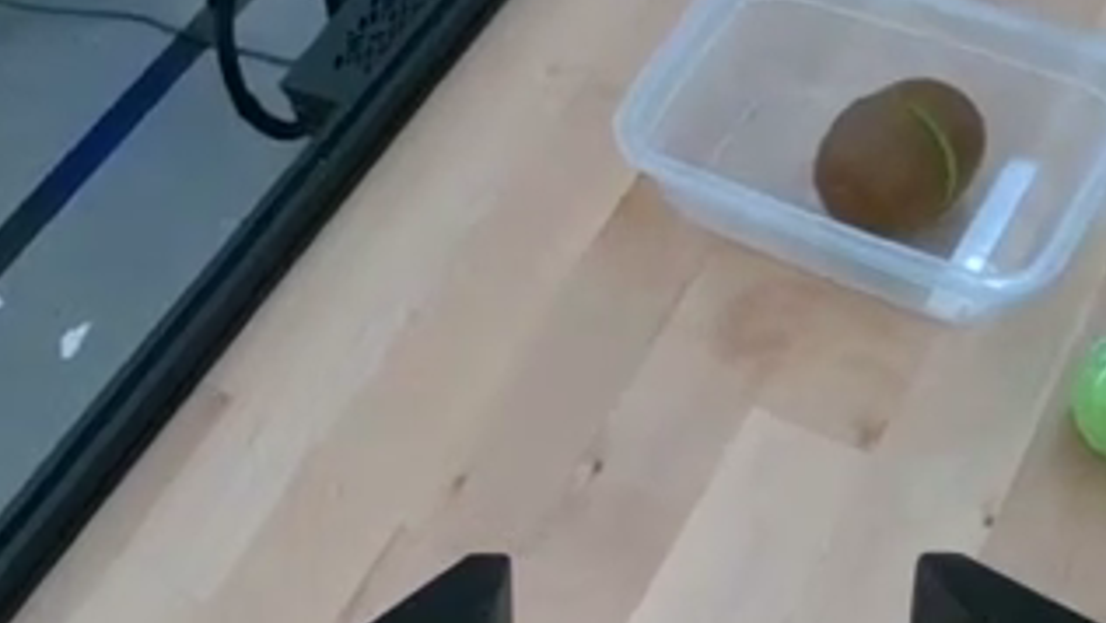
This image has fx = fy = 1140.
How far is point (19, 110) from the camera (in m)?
1.789
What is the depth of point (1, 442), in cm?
149.1
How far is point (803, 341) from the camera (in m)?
0.426
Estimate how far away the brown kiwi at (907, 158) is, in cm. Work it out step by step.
Actual size ~ 5.6 cm
Endpoints: (834, 122), (968, 189)
Size in the image = sqrt((968 - 834)**2 + (189 - 122)**2) = 150 px
Distance from the camera = focal length * actual size / size in the image = 1140 * 5.6 / 150 = 42.6 cm
